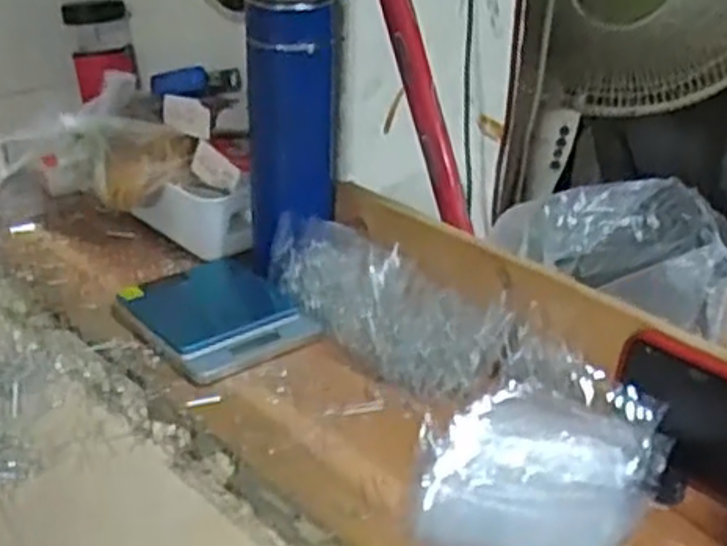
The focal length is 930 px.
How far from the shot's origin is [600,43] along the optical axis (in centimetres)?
110.9

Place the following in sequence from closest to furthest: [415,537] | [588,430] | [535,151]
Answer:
[415,537] < [588,430] < [535,151]

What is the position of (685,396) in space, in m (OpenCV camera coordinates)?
(0.191, 0.073, 0.543)

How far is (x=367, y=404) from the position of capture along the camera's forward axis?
611 mm

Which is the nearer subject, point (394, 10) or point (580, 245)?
point (394, 10)

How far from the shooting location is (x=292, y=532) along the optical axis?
510 millimetres

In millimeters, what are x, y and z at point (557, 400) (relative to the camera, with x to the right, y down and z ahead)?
(121, 80, 578)

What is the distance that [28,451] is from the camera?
562 millimetres

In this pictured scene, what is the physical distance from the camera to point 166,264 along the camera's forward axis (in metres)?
0.770

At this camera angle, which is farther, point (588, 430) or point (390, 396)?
point (390, 396)

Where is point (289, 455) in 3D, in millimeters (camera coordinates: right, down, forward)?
(-45, 111, 565)

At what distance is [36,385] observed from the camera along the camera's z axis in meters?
0.615

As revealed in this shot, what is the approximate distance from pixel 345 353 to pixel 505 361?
11.6 cm

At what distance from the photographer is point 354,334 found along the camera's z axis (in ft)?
2.111

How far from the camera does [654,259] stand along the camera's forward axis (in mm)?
732

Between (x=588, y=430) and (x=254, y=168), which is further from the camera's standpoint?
(x=254, y=168)

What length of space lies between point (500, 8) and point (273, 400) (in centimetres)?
40.6

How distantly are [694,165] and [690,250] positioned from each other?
213.5 cm

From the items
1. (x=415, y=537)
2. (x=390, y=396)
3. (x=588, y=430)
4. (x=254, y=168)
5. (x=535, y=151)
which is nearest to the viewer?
(x=415, y=537)

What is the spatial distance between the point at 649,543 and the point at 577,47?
759mm

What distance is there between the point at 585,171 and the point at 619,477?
2.358 meters

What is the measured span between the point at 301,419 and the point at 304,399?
0.076 feet

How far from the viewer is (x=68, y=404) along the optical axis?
23.64 inches
